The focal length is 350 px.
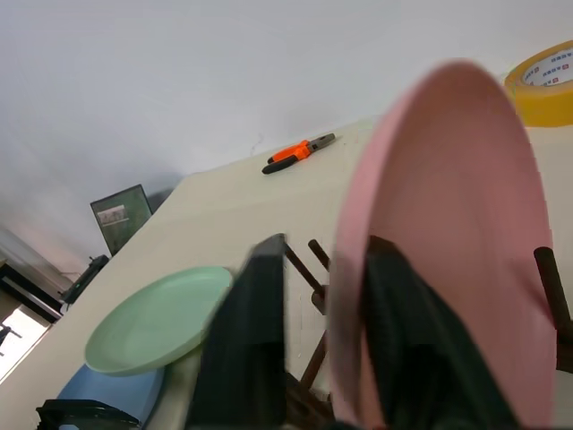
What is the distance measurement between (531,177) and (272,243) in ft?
0.518

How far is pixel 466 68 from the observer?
13.3cm

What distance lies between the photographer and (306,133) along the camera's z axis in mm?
690

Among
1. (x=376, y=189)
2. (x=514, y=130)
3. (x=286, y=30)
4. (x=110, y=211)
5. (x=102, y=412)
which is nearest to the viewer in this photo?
(x=376, y=189)

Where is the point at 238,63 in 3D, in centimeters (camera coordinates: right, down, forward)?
(-7.9, -27.9, 64.4)

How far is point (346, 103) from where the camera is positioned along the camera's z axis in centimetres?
60.7

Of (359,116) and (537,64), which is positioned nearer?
(537,64)

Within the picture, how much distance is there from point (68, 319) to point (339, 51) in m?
0.685

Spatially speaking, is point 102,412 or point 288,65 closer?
point 102,412

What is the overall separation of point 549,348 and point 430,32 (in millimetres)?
445

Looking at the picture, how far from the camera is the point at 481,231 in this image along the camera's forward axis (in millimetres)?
174

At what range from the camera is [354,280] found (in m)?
0.079

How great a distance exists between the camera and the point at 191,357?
0.393 meters

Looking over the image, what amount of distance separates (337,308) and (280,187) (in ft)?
1.716

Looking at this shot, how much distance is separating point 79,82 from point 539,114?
936mm

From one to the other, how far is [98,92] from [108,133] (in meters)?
0.129

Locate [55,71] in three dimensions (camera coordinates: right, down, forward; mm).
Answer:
(-561, -358, 865)

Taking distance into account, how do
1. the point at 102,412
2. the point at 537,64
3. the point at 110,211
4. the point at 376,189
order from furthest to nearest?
the point at 110,211, the point at 537,64, the point at 102,412, the point at 376,189

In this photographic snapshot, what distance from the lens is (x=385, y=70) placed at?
21.21 inches

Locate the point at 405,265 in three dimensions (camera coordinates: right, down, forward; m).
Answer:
(0.026, 0.011, 0.076)

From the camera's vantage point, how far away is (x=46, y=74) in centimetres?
88.8

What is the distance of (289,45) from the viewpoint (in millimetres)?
579

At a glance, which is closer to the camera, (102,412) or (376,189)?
(376,189)
